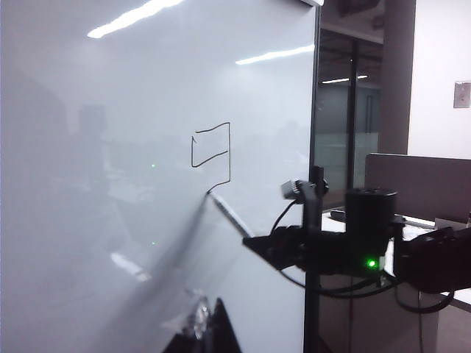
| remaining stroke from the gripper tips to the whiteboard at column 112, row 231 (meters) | 0.312 |
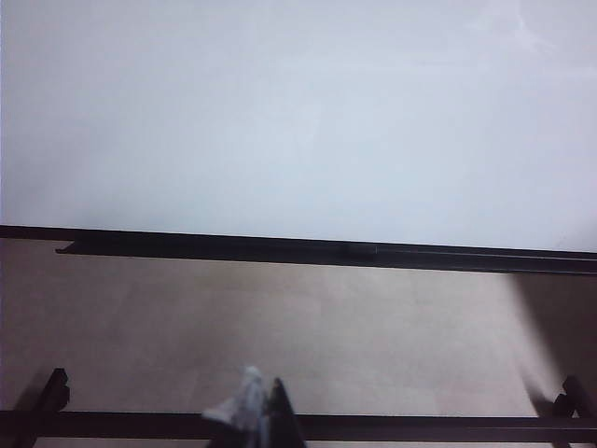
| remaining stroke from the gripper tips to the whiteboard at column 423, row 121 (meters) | 0.330 |
